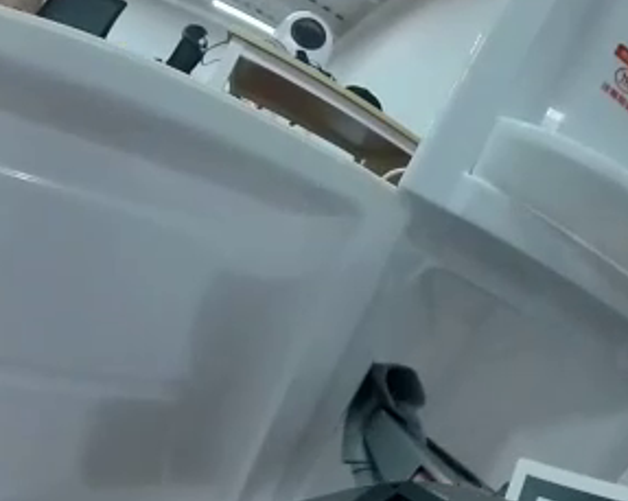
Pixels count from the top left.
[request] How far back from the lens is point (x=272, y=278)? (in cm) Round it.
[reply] 19 centimetres
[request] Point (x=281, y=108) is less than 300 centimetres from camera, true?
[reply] yes
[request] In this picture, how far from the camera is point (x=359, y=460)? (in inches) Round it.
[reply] 8 inches
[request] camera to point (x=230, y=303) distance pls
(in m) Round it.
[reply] 0.19 metres
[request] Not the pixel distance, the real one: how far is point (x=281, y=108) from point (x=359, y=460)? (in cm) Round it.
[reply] 155 centimetres
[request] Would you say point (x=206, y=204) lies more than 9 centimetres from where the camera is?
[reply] yes
